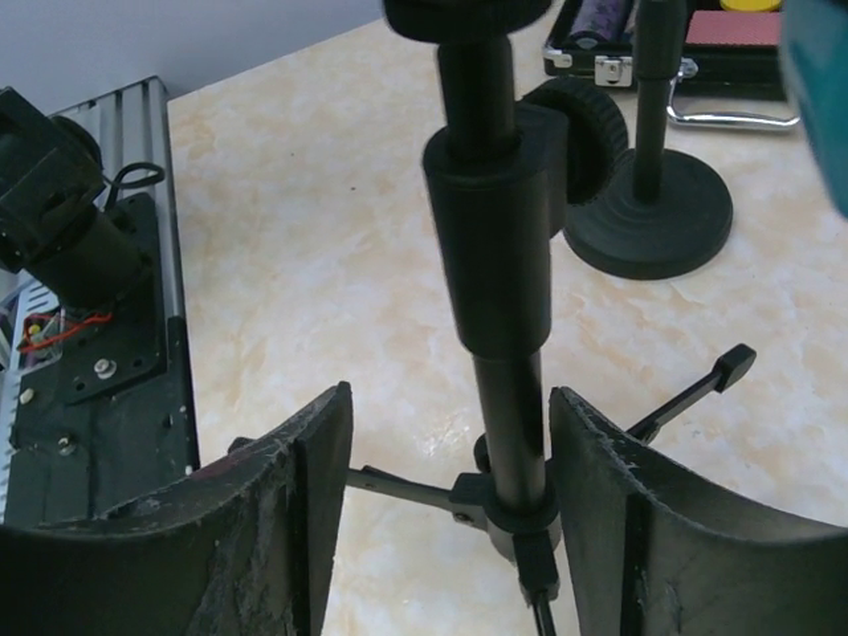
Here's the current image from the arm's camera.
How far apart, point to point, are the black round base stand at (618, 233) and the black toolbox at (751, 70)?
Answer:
Roughly 17.4 centimetres in a straight line.
